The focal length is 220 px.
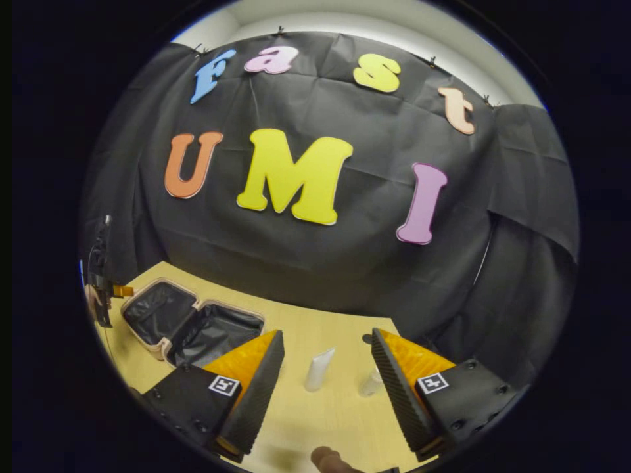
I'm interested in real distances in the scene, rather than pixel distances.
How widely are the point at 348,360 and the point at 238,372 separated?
1.872 ft

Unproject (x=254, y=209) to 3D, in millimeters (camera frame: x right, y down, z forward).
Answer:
(-218, -109, 703)

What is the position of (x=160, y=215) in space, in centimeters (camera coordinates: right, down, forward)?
(-74.3, -11.5, 77.8)

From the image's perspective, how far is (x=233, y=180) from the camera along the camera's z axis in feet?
2.30

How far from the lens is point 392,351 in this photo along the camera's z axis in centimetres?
10.0

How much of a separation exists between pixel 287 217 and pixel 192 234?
444mm

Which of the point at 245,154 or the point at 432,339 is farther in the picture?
the point at 432,339

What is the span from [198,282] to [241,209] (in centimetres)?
41.3

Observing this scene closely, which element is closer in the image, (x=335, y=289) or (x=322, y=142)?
(x=322, y=142)

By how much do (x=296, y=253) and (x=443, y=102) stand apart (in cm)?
93.6

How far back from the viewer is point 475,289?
2.427 ft

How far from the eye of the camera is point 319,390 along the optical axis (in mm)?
386

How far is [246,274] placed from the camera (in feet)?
2.49

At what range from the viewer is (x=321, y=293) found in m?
0.74

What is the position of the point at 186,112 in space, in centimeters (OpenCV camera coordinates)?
(-63.3, -67.3, 66.0)

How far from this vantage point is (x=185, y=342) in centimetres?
41.9

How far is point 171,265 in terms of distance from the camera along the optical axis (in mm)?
832

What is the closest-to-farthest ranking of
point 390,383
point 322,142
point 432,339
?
point 390,383 → point 322,142 → point 432,339

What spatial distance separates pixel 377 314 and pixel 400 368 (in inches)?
30.48

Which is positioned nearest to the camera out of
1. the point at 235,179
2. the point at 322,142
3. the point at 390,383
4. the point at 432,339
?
the point at 390,383

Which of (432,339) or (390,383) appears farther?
(432,339)

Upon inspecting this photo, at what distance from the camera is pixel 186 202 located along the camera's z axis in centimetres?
75.5

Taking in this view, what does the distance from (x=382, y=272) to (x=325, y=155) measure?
50.6 cm
